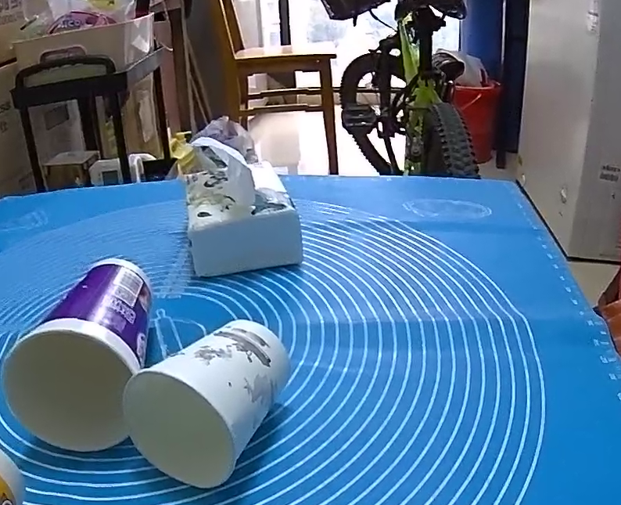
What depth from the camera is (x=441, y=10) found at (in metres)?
0.938

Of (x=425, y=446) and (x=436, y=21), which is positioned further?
(x=436, y=21)

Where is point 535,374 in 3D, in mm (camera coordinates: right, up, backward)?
(147, -74, -356)

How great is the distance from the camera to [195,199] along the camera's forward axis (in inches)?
19.62

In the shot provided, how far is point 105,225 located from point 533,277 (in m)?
0.430

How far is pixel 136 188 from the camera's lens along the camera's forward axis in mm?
703

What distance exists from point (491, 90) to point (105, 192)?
1.662 meters

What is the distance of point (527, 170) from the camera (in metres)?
1.841

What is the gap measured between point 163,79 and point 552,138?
46.91 inches

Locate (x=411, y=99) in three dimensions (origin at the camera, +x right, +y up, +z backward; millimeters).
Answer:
(198, 312, -1140)

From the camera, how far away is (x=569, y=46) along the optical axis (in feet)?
4.572

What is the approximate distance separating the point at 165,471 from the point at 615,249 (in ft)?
4.759

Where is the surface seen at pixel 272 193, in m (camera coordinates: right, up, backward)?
(-0.032, 0.050, -0.496)

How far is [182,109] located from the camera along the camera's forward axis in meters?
1.973

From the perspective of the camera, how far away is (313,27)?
2.963 meters

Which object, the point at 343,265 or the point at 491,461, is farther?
the point at 343,265

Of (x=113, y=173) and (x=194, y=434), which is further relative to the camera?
(x=113, y=173)

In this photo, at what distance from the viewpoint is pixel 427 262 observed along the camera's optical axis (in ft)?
1.624

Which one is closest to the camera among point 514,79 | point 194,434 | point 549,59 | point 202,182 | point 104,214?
point 194,434

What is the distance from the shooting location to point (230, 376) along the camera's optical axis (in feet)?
0.913

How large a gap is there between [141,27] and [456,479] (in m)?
0.941

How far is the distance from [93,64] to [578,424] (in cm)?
84.8

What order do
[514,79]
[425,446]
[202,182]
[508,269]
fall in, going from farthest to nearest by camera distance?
1. [514,79]
2. [202,182]
3. [508,269]
4. [425,446]
